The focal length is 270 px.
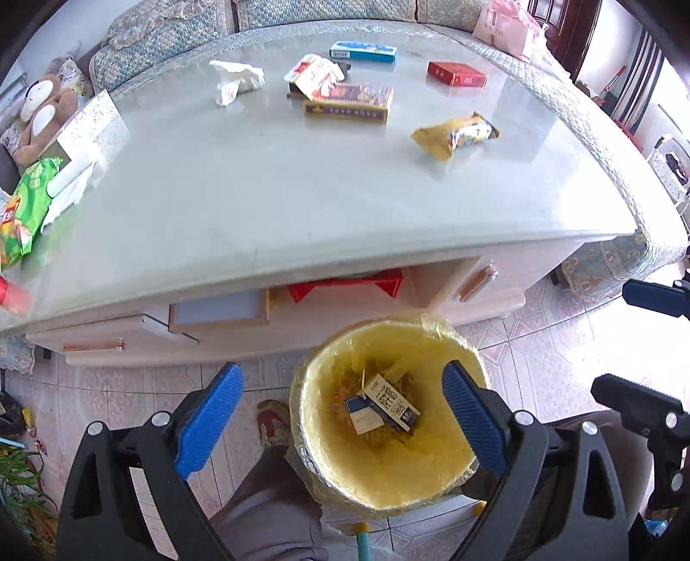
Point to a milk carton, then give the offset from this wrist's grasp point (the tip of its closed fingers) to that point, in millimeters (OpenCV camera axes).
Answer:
(390,404), offset (98, 192, 360)

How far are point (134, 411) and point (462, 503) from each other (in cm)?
91.3

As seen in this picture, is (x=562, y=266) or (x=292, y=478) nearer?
(x=292, y=478)

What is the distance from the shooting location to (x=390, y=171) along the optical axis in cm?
20.0

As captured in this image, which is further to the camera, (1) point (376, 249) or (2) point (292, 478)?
(2) point (292, 478)

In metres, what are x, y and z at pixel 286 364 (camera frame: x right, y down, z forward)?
(-0.130, 0.170, 0.591)

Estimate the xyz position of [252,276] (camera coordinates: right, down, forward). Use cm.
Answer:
(-6.1, -1.0, 17.3)

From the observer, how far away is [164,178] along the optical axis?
0.211 meters

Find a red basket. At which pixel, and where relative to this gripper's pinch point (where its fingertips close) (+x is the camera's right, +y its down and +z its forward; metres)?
(389, 283), offset (0.086, -0.048, 0.346)

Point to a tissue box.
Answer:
(91,130)

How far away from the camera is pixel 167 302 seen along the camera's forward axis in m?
0.177

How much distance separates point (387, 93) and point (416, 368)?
426mm

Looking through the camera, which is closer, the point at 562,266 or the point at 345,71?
the point at 345,71

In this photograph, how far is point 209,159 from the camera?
0.216m

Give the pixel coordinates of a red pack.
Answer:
(457, 74)

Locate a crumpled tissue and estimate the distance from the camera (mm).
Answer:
(235,80), 249 mm

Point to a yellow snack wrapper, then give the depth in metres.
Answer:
(457, 134), 0.186 metres

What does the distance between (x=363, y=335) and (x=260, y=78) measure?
0.376 m

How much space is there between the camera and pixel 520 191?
0.197 metres

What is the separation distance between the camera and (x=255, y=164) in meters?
0.208

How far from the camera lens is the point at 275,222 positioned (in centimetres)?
18.2

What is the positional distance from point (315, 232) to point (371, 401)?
41.2cm

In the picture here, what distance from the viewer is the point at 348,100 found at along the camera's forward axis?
0.219 metres
